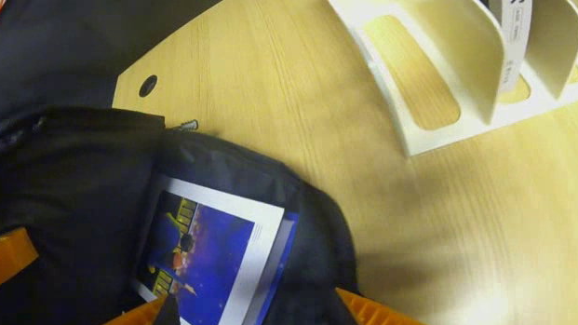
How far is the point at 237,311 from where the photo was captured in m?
0.215

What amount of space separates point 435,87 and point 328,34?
16.5 centimetres

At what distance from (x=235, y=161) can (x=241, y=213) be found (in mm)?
69

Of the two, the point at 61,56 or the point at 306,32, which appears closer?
the point at 306,32

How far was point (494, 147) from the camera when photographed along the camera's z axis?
0.208 m

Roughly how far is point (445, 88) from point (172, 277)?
0.335m

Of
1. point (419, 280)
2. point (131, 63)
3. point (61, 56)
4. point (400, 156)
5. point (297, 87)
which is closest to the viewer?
point (419, 280)

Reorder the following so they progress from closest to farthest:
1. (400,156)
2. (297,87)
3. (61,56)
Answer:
(400,156)
(297,87)
(61,56)

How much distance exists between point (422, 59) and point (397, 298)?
0.820 feet

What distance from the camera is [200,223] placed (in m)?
0.266

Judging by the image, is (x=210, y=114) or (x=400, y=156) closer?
(x=400, y=156)

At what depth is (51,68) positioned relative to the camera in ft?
1.656

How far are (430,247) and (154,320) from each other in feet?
0.660

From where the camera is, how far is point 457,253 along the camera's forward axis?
0.198 m

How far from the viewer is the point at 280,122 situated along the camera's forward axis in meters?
0.336

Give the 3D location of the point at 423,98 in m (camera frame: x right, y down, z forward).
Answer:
(0.128, -0.068, 0.257)

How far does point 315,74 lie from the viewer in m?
0.337

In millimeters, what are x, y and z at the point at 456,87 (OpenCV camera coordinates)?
(159, -80, 242)

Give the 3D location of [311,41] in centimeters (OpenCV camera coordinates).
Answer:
(3.4, -17.7, 36.1)

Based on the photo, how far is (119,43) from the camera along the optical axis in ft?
1.754

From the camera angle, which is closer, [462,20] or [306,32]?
[462,20]

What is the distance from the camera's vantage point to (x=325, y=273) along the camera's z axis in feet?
0.730

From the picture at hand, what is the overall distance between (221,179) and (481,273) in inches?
9.96
